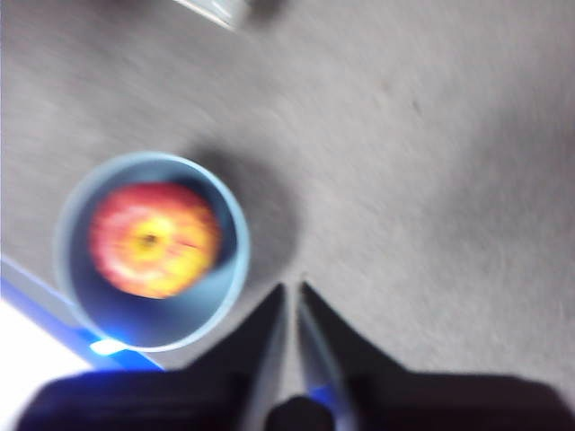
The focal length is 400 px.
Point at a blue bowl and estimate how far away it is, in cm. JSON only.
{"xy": [148, 325], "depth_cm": 26.5}
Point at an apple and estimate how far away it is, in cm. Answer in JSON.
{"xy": [154, 238], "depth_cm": 24.0}
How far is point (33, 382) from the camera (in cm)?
32.3
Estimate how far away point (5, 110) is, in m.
0.330
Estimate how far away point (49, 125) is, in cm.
32.3
